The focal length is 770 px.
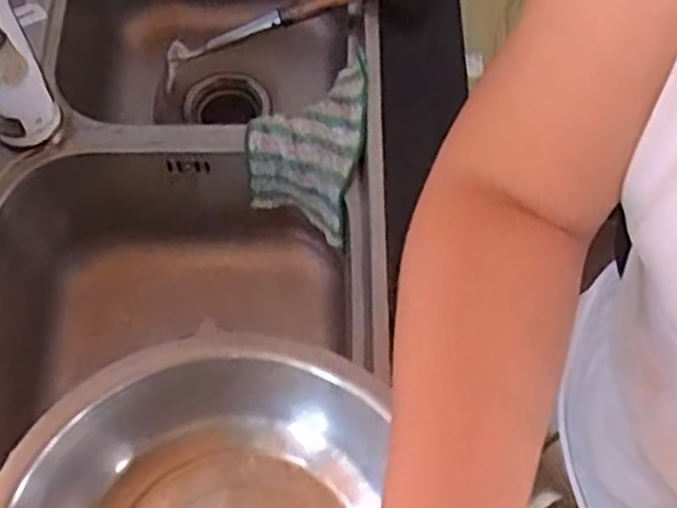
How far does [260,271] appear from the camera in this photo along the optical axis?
3.028 ft

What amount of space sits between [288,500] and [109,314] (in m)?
0.371

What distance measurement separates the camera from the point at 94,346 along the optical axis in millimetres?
851

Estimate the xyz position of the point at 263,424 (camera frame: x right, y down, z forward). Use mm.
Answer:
(-58, 132, 590)

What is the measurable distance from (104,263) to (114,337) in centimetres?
9.0

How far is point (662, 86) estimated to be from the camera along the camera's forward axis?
0.294 meters

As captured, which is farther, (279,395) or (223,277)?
(223,277)

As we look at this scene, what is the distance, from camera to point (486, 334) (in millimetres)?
337

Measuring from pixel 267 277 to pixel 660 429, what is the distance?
591 millimetres

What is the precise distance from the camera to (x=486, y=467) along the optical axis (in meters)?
0.326

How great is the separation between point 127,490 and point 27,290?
30.8 cm

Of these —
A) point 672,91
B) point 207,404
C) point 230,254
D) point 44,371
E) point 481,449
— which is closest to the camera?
point 672,91

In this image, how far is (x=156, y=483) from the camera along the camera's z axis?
0.575 metres

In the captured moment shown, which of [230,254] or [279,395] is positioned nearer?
[279,395]

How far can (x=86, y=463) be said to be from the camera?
53.7 centimetres

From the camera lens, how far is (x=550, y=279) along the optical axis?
0.362 m

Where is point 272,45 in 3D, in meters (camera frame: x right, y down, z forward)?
(-0.081, -0.256, 0.980)

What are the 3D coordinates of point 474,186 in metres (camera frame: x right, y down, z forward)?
(0.063, -0.030, 0.358)

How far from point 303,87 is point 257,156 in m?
0.276

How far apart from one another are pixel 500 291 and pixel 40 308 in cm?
59.1

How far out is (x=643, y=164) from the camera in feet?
1.086

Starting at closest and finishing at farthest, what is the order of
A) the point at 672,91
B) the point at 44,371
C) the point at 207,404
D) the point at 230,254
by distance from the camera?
the point at 672,91
the point at 207,404
the point at 44,371
the point at 230,254
